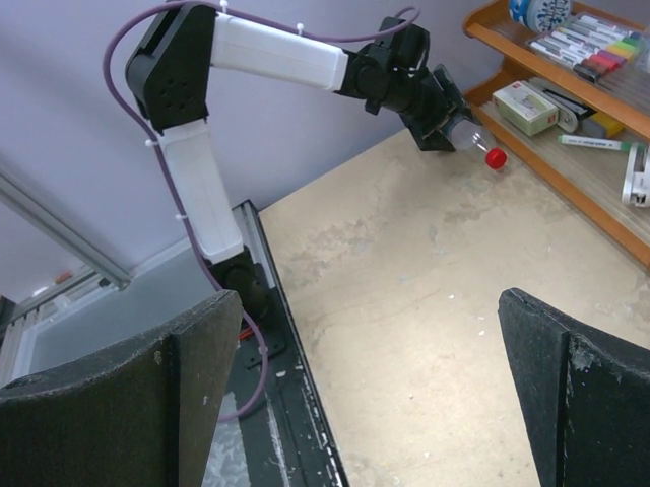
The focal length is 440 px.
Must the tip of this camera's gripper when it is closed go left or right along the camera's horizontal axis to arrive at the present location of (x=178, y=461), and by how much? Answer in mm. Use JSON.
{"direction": "left", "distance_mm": 49}

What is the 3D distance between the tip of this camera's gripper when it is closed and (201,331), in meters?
0.06

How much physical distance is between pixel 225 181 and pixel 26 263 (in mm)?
529

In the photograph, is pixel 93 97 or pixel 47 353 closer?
pixel 93 97

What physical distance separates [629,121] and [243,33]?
443mm

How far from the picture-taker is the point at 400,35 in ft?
2.00

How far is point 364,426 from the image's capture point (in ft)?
1.78

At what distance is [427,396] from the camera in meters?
0.53

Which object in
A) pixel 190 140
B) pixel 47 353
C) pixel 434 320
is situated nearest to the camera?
pixel 190 140

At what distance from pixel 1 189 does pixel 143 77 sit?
471 millimetres

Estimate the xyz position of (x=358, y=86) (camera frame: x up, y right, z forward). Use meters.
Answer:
(0.212, 0.046, 0.594)

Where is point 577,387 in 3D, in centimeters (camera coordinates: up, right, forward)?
(-3.1, 5.3, 8.7)

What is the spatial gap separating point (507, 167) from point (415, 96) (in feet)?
0.65

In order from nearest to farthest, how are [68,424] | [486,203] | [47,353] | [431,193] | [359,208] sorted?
[68,424] → [486,203] → [431,193] → [359,208] → [47,353]

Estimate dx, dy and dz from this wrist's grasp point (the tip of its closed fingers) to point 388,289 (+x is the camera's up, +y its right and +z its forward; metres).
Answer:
(-0.052, 0.082, 0.509)

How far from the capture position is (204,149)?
539mm

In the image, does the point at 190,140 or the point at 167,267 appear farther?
the point at 167,267

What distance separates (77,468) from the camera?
7.2 centimetres

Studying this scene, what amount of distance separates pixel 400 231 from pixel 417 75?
245mm

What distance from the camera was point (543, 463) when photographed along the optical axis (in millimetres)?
105

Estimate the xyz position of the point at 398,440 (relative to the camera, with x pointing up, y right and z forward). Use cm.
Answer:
(-23.6, 8.8, 51.3)

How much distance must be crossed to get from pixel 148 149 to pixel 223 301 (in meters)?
0.76

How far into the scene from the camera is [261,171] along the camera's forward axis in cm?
91.4

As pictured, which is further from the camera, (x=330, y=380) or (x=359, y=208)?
(x=359, y=208)

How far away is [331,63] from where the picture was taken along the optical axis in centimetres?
56.3

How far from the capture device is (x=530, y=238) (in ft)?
1.98

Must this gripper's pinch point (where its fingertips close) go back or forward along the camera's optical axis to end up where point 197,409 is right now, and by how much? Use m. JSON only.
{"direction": "back", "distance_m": 0.033}
